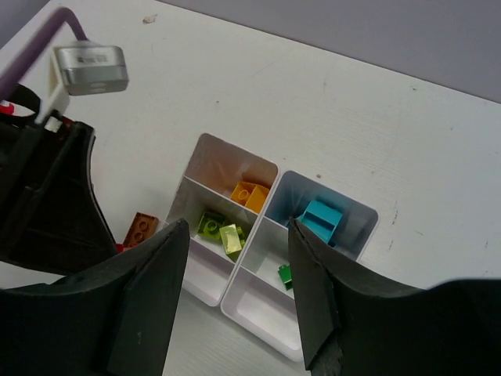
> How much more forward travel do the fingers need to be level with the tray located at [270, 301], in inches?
1.9 in
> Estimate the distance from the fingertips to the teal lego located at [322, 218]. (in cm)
15.0 cm
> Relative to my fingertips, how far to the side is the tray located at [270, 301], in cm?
3.0 cm right
